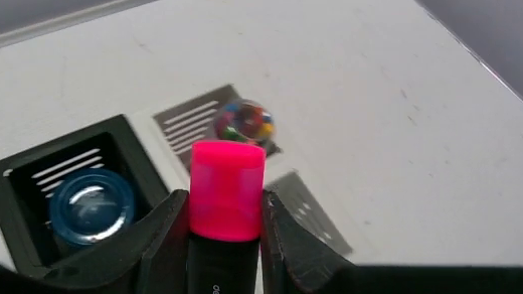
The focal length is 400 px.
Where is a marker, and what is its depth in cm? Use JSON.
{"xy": [227, 169], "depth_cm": 12.6}
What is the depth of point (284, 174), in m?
0.304
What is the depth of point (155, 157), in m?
0.294
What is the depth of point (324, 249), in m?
0.091
